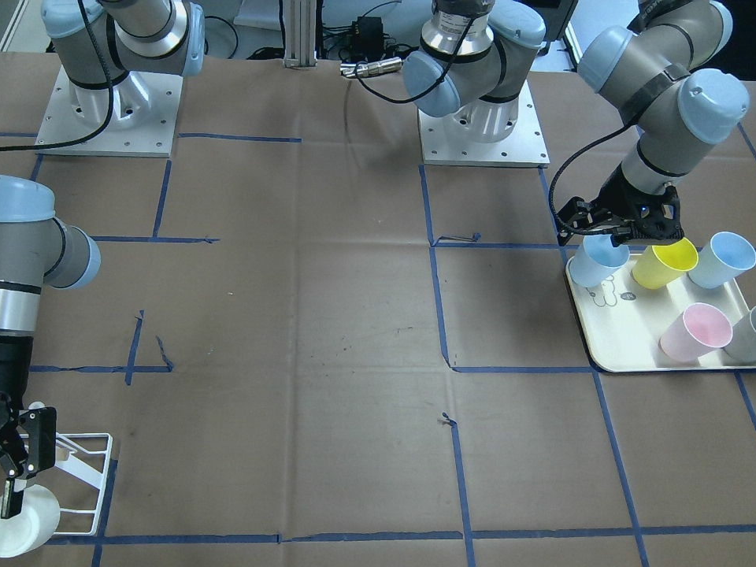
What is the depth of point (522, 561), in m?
0.736
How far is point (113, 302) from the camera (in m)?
0.897
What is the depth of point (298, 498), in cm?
75.9
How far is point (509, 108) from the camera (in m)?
1.058
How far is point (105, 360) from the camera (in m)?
0.846
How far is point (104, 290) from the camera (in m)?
0.904
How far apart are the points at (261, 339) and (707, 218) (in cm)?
86.8
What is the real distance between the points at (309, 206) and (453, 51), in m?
0.354
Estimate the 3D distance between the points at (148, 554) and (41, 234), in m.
0.438
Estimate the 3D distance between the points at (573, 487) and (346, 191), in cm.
62.1
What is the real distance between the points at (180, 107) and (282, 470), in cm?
75.0
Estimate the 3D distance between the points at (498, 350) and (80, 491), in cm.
65.2
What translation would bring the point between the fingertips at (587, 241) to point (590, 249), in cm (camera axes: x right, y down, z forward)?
2.4, 1.0, 4.1
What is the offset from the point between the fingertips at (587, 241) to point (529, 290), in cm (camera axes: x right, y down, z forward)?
-7.7, 8.0, 4.9
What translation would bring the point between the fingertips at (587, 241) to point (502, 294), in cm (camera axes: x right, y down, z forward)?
-12.5, 8.8, 4.3
